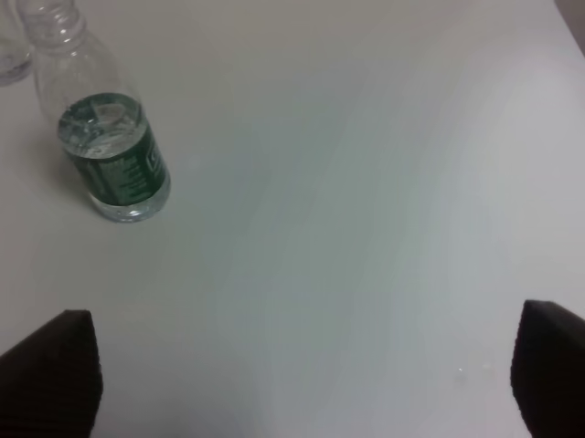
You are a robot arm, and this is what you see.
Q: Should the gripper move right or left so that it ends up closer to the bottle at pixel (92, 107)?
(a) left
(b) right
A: (a)
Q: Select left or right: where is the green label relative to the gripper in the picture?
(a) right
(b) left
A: (b)
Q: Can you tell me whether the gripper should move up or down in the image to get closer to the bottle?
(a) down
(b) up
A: (b)
